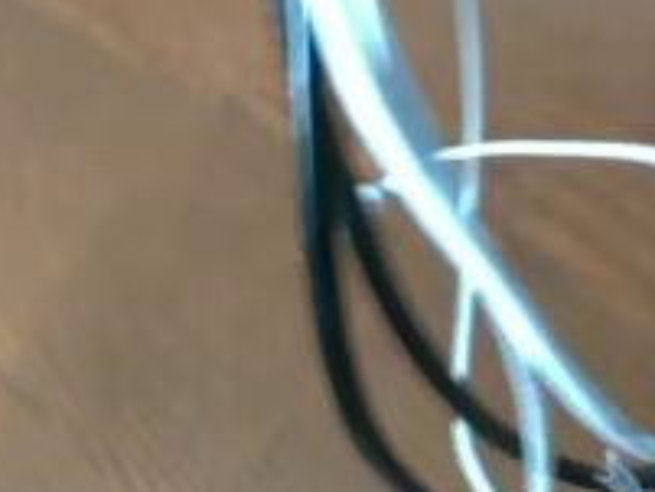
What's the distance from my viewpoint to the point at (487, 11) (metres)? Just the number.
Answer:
0.511
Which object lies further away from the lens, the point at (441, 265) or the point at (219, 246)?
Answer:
point at (219, 246)
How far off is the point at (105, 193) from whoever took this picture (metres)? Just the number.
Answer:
0.581
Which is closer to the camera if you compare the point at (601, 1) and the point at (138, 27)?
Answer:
point at (601, 1)
